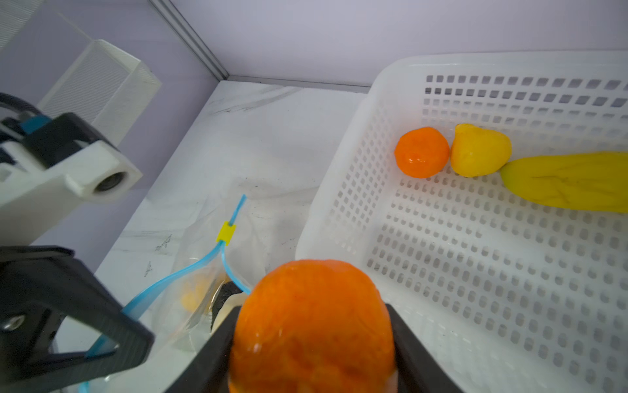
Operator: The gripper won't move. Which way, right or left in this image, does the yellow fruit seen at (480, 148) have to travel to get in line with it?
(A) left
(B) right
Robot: A
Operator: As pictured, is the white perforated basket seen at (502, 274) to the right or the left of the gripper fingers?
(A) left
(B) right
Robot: B
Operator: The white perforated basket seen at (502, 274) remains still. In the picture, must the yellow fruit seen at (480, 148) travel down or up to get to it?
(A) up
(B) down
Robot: B
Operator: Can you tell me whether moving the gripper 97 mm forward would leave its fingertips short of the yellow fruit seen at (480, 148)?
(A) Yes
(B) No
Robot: A
